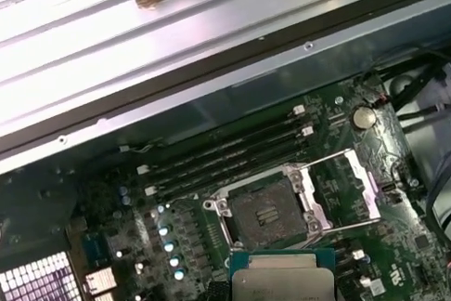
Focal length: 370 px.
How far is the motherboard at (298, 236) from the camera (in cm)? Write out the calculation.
Physical span: about 29.4 cm
Endpoints: (94, 298), (420, 200)
Span in pixels = sqrt((420 - 94)^2 + (298 - 200)^2) = 340 px
Distance from the camera = focal length * physical span / span in pixels = 370 * 29.4 / 340 = 32.0 cm
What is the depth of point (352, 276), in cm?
32.4
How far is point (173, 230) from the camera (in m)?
0.333
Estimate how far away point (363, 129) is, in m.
0.335
